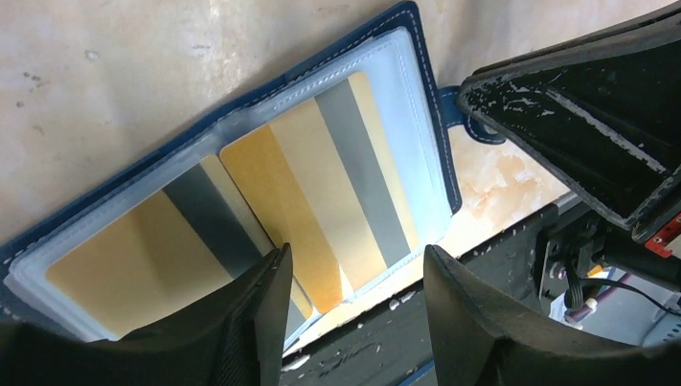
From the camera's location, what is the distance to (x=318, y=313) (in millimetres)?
173

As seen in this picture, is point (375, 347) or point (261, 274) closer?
point (261, 274)

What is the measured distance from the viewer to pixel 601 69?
133 mm

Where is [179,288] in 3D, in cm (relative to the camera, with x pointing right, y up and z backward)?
(-5.2, -3.1, -13.5)

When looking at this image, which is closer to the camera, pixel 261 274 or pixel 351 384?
pixel 261 274

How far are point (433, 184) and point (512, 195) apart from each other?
9.0 cm

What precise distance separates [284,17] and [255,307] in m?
0.090

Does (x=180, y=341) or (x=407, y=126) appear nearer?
(x=180, y=341)

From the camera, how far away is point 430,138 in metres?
0.172

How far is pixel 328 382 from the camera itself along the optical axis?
204 mm

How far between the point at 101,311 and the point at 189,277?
26mm

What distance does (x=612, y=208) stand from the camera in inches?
5.48

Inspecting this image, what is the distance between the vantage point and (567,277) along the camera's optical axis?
30.9 centimetres

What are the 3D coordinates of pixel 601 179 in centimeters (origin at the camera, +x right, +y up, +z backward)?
(9.5, 0.5, -14.6)

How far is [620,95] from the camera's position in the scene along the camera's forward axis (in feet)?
0.437

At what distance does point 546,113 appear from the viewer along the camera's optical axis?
0.150 meters

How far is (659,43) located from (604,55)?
15 millimetres

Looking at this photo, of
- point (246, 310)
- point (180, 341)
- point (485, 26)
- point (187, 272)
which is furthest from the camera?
point (485, 26)

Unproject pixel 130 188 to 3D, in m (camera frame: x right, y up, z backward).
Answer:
(-0.060, 0.001, -0.120)

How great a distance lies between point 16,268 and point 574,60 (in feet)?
0.578

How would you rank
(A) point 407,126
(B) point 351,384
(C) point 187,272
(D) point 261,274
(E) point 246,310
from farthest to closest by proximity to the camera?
(B) point 351,384 > (A) point 407,126 > (C) point 187,272 > (D) point 261,274 > (E) point 246,310

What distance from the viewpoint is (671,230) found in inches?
4.90

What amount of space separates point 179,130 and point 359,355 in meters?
0.146
